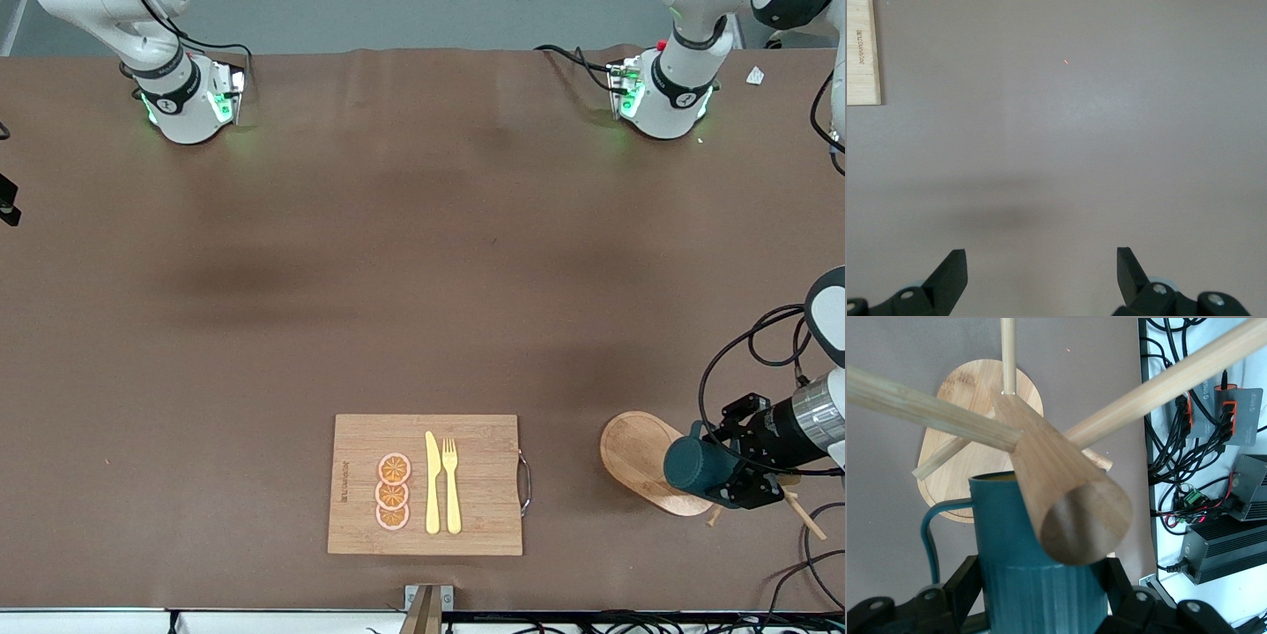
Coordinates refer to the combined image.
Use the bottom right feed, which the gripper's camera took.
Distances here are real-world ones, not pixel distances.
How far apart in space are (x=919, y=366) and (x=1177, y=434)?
334 millimetres

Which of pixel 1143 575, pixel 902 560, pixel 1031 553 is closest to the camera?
pixel 1031 553

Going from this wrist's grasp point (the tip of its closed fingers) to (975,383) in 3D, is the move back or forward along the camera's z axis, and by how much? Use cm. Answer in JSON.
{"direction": "forward", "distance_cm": 13.2}

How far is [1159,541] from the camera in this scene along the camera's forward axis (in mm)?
527

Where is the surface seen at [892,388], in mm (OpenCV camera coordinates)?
(-41, -22, 62)

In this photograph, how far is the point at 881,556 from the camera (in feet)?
1.175

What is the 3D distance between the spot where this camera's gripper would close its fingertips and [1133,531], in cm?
35.4

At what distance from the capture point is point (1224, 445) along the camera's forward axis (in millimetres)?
444

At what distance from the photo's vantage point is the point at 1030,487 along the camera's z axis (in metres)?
0.068

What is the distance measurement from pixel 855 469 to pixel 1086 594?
0.323m

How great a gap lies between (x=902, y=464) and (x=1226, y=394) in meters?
0.477

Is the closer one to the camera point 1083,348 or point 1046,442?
point 1046,442

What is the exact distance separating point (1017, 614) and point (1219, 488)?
52.0 cm

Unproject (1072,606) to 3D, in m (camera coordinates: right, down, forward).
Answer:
(0.006, 0.061, 0.122)

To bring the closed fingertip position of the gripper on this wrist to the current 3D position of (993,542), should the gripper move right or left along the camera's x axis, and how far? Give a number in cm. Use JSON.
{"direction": "left", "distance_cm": 2.1}

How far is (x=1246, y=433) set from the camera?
401 mm

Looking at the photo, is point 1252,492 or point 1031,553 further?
point 1252,492

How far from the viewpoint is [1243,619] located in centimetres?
80.1

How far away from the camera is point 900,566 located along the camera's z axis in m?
0.374

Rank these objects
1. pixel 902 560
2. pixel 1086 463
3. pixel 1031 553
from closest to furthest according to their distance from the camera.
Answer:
pixel 1086 463 → pixel 1031 553 → pixel 902 560

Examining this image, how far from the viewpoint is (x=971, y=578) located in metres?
0.137

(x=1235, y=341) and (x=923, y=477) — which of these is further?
(x=923, y=477)

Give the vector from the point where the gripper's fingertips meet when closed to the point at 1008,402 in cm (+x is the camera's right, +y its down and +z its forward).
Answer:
(-2.3, -11.3, 0.5)

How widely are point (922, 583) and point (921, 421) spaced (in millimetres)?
412

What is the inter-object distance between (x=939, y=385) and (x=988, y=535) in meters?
0.244

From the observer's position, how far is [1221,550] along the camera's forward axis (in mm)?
506

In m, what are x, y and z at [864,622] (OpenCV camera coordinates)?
(-0.071, 0.052, 0.093)
